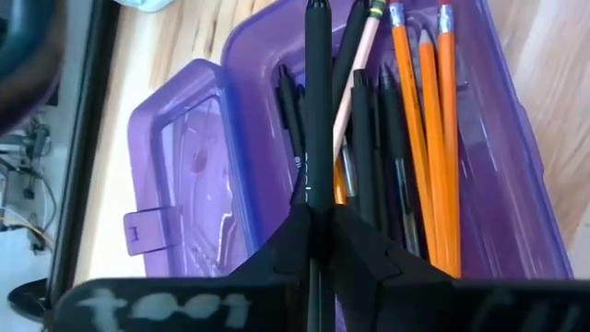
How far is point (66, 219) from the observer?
0.343m

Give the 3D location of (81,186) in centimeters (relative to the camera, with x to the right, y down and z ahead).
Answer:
(-24.9, 2.1, 34.2)

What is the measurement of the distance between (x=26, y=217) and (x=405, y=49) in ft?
11.108

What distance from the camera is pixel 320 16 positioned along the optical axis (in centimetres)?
9.2

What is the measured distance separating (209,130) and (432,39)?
0.171 metres

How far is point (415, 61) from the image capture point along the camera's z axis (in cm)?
16.1

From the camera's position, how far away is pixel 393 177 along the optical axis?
16.1 cm

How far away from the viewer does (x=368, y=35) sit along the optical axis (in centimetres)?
15.9

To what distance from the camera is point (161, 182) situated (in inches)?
10.90

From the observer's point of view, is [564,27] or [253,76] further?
[253,76]

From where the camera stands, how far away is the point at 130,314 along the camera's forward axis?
0.035m

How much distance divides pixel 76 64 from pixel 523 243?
42.1 centimetres

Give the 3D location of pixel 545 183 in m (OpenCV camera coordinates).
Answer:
(0.115, 0.007, 0.137)

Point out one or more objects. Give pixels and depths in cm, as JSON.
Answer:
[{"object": "black pen", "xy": [318, 101], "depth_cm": 9.4}]

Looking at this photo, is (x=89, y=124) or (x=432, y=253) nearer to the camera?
(x=432, y=253)

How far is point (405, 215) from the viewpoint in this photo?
0.157 m

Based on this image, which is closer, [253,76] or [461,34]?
[461,34]

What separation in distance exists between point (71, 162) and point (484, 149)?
393 millimetres
